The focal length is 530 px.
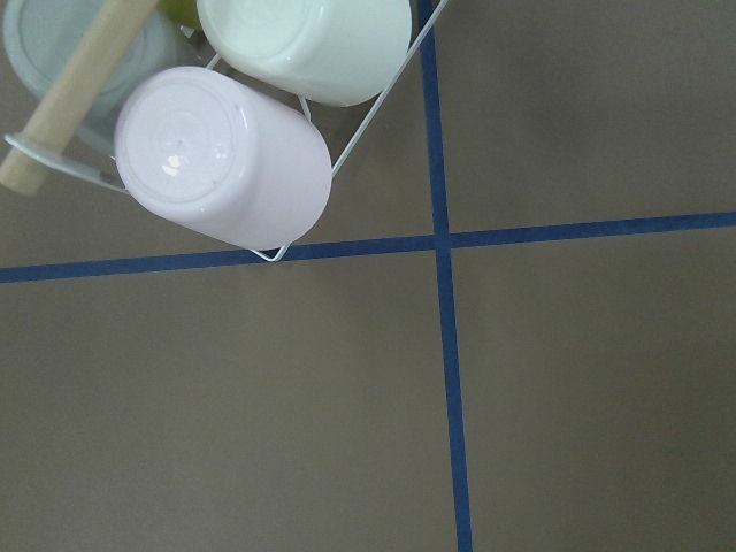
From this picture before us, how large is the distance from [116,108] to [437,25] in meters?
0.225

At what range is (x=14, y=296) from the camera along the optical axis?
35.8cm

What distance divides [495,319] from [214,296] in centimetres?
18.7

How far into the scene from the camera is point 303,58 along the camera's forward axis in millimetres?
204

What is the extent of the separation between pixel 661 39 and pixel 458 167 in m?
0.156

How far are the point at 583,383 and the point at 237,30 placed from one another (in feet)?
0.962

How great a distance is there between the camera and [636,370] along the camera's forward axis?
1.156ft

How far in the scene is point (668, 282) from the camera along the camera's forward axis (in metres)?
0.351

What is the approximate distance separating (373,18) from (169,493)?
0.318m

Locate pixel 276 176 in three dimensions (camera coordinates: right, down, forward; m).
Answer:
(-0.037, -0.041, 0.213)

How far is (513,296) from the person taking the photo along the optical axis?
0.353 metres

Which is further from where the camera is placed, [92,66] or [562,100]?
[562,100]

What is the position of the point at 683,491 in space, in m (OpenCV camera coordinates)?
(0.209, 0.141, 0.354)

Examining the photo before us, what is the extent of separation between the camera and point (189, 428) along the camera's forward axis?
358 mm

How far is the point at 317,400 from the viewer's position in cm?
35.7

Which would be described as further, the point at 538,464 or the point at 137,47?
the point at 538,464

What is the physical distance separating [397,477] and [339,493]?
0.131ft

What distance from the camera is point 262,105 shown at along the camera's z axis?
0.678ft

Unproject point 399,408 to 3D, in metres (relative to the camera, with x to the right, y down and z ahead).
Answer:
(0.021, 0.086, 0.356)

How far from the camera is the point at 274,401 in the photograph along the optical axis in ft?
1.171

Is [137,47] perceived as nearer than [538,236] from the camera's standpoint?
Yes
